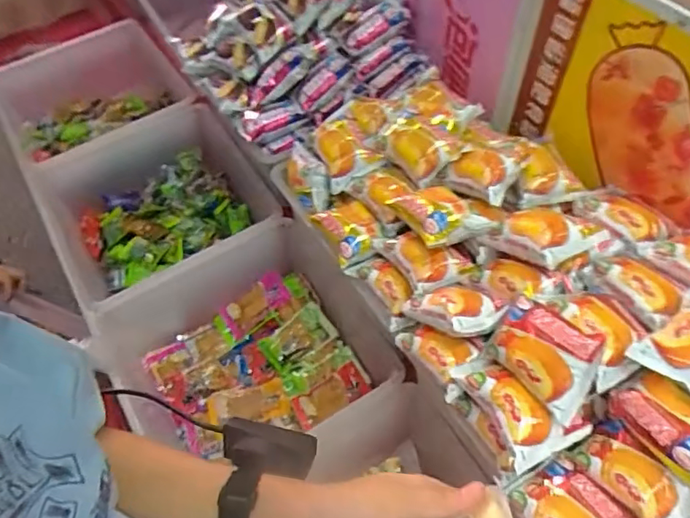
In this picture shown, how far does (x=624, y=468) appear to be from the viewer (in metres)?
0.469

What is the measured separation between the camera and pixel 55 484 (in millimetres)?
320

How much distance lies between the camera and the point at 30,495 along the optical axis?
0.301m

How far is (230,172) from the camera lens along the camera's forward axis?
0.929 m

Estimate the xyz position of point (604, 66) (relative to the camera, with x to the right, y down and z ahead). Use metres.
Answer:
(0.261, -0.194, 0.567)

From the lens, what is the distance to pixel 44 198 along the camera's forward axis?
84.7cm

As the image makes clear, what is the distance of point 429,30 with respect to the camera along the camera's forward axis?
732 millimetres

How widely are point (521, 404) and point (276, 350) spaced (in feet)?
1.268

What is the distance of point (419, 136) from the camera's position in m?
0.610

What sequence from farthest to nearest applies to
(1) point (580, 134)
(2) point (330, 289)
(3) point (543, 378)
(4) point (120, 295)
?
1. (2) point (330, 289)
2. (4) point (120, 295)
3. (1) point (580, 134)
4. (3) point (543, 378)

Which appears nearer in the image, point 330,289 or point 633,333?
point 633,333

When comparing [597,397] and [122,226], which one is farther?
[122,226]

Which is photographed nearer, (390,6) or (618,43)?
(618,43)

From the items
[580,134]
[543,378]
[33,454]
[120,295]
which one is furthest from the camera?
[120,295]

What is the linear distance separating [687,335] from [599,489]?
0.478 feet

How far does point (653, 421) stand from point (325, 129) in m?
0.442

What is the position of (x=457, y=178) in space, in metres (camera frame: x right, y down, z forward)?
(0.123, -0.088, 0.613)

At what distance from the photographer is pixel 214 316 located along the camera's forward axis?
2.685ft

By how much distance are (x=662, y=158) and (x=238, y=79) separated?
51.5 cm

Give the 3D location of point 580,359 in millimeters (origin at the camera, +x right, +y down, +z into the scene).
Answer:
(191, 81, 457)

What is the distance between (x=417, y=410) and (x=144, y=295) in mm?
382

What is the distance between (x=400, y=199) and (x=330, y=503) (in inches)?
12.77

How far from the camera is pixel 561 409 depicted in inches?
18.16
